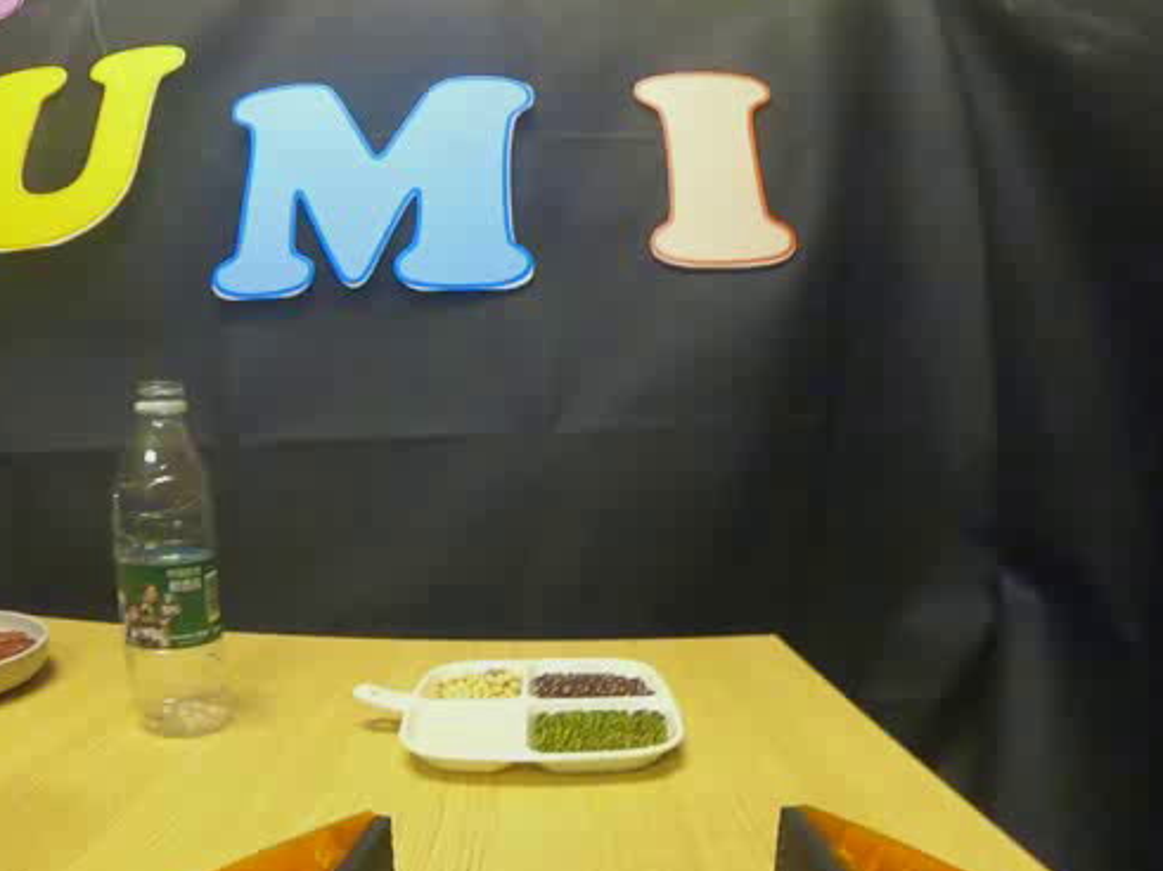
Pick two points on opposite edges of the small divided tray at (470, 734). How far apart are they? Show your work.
Actual size ≈ 16.2 cm
Edges: (399, 715), (680, 715)
Size in pixels = 680 − 399 = 281 px
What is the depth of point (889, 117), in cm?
74.7
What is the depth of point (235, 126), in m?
0.685
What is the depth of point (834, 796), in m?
0.349
